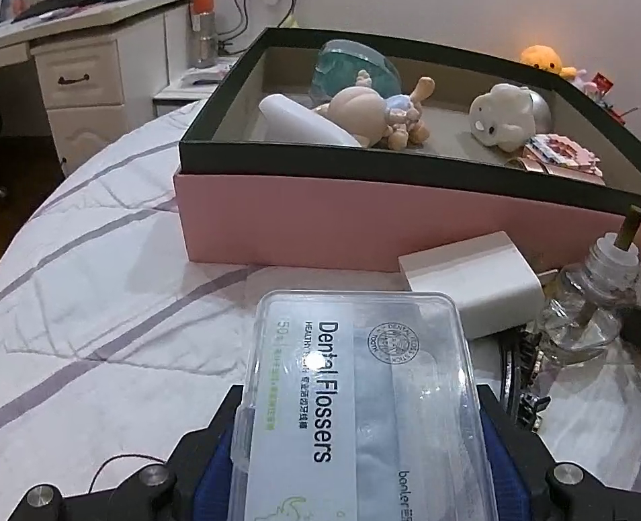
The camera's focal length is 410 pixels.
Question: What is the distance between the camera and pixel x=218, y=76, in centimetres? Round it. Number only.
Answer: 112

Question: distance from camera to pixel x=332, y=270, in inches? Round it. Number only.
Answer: 7

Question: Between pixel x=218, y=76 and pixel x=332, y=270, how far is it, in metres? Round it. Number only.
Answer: 1.13

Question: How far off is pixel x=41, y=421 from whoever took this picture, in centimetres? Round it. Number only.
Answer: 11

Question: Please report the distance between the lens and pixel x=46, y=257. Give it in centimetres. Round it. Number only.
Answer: 17

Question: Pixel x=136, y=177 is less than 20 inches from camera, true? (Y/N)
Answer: Y.

